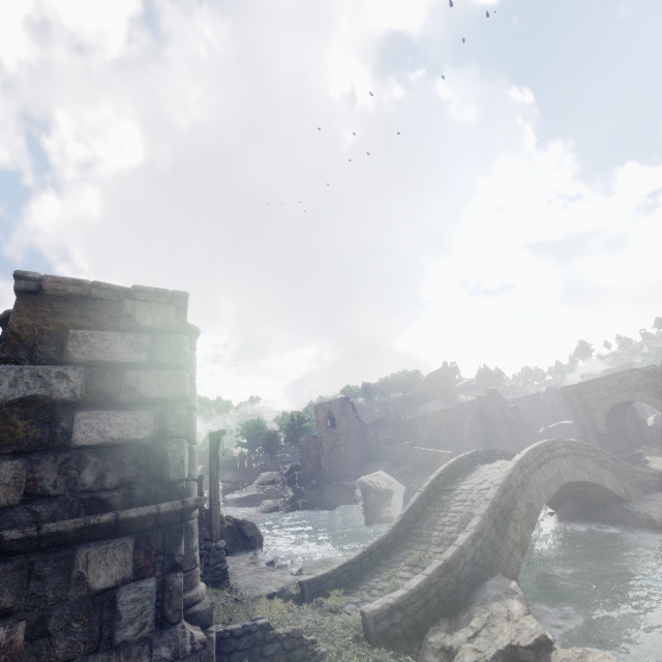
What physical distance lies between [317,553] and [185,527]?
17.7m

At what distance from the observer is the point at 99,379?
5.27 metres

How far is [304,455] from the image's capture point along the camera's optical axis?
179 feet

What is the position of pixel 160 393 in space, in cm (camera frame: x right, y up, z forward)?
(-289, -106, 562)

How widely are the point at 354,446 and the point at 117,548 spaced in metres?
46.7

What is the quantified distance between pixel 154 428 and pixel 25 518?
1775 millimetres

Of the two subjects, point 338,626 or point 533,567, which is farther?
point 533,567

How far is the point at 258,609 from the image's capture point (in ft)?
28.5

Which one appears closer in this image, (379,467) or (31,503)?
(31,503)

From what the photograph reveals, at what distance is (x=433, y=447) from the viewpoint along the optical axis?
5612cm

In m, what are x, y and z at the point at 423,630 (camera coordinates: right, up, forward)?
(2.32, -7.49, 8.28)

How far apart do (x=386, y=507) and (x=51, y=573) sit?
30.3 meters

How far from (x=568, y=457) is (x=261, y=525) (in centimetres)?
2820

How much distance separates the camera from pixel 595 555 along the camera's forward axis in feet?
47.4

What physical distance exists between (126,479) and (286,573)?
35.7 ft

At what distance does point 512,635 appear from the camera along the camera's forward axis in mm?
6754

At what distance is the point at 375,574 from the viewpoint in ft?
37.6

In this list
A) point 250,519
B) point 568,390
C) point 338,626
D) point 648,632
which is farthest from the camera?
point 250,519

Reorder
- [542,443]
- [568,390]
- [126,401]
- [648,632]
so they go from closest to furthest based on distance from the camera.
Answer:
[126,401]
[648,632]
[542,443]
[568,390]

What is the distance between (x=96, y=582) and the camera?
4336 mm

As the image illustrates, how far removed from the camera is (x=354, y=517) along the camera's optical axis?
29531 mm

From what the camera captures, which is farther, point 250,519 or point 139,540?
point 250,519

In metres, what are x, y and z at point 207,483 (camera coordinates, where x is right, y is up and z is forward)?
(-27.70, -34.20, 74.19)
